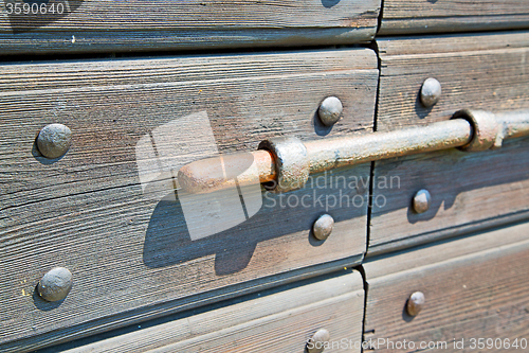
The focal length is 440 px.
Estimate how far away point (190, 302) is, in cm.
36.2
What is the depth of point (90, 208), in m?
0.310
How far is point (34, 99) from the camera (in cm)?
28.2
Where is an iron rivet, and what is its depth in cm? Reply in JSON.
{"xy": [54, 140], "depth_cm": 28.7}
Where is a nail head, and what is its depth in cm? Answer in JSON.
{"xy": [55, 284], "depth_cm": 30.6}
